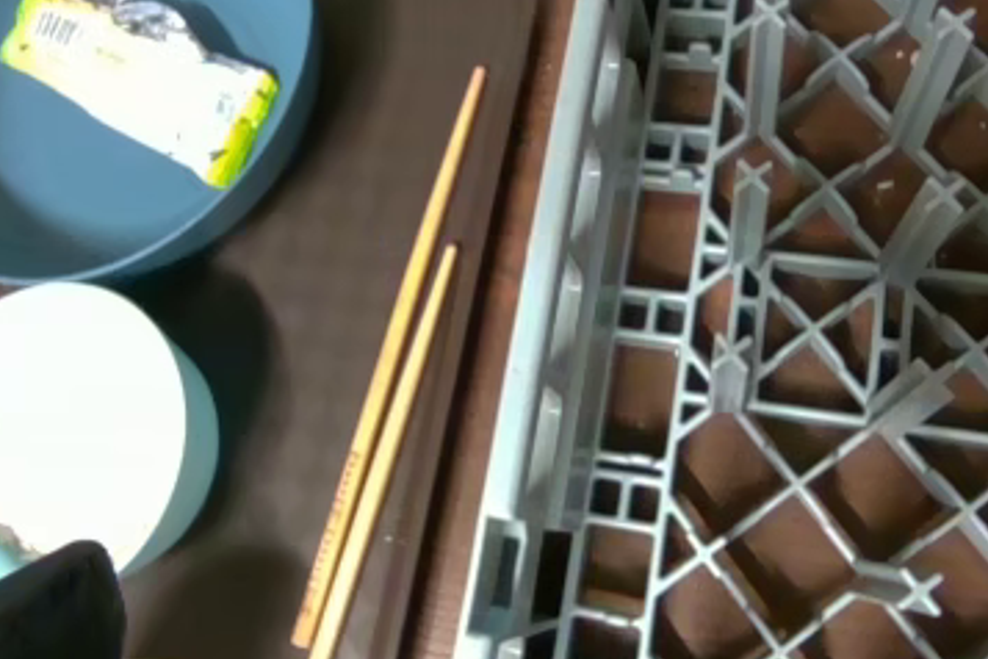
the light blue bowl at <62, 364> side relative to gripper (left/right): Left.
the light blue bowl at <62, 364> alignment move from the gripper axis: Left by 0.20 m and down by 0.11 m.
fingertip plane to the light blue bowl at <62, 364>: 0.25 m.
